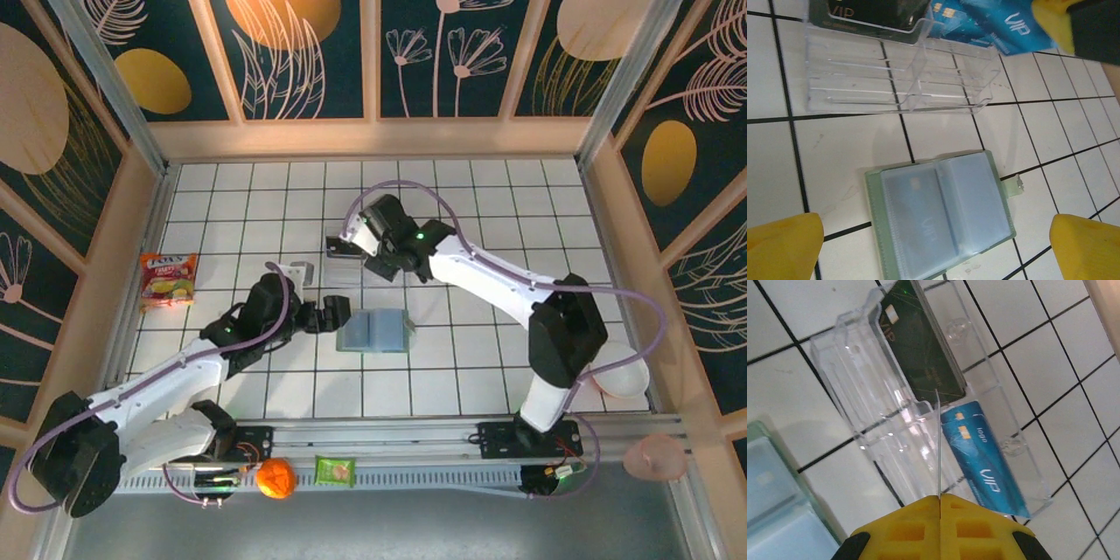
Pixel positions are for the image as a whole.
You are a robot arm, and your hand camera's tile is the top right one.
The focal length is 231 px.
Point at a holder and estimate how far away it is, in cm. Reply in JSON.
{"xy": [942, 219], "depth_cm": 21.8}
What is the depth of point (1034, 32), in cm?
17.1
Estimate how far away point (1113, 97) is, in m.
0.559
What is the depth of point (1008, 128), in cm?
32.2
